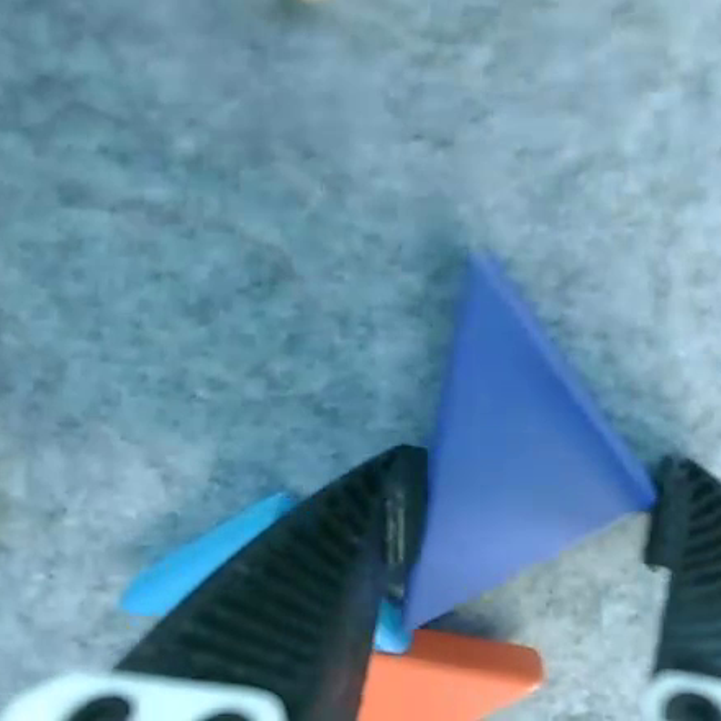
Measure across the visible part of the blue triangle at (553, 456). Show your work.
Real size ≈ 3.3 cm
Edge pixels: (431, 439), (645, 470)
Size in the image = √((645 - 431)² + (470 - 439)²) = 216 px
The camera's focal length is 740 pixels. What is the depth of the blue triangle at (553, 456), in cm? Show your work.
Distance = focal length × real size / size in the image = 740 × 3.3 / 216 = 11.3 cm
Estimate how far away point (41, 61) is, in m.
0.094
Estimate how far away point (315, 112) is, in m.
0.096
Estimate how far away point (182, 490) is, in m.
0.121
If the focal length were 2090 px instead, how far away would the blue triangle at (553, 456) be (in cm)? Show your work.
Distance = focal length × real size / size in the image = 2090 × 3.3 / 216 = 31.9 cm
